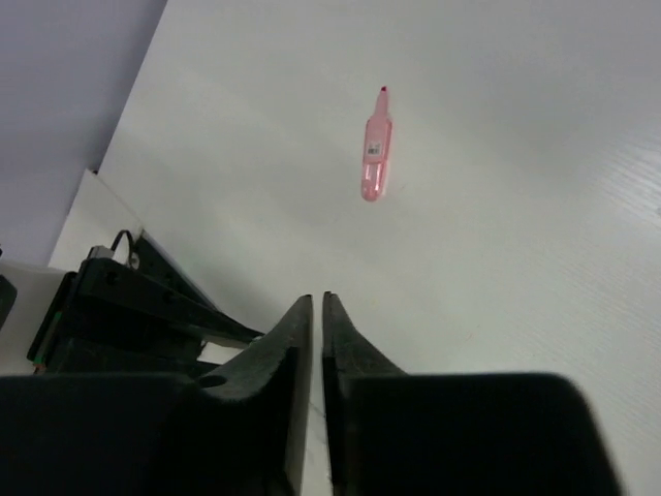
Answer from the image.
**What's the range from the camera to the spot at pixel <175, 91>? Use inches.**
22.8 in

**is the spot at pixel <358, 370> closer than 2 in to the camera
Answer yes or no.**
No

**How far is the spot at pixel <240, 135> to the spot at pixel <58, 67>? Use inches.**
11.5 in

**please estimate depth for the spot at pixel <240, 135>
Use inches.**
20.4 in

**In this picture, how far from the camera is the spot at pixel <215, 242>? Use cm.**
54.1 cm

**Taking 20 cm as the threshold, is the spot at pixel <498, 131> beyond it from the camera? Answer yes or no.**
Yes

